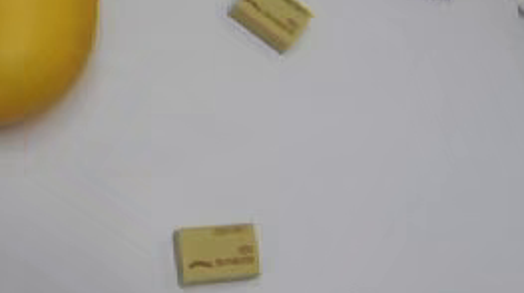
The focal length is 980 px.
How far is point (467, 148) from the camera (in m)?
0.442
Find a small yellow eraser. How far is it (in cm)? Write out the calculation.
Position in the image: (220, 254)
Edges: (175, 258), (256, 249)
Span in the image = sqrt((256 - 175)^2 + (258 - 249)^2) = 81 px
Real span ≈ 3.3 cm
Distance from the camera = focal length * real span / span in the image = 980 * 3.3 / 81 = 39.9 cm
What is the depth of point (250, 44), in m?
0.434
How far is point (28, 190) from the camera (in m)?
0.387
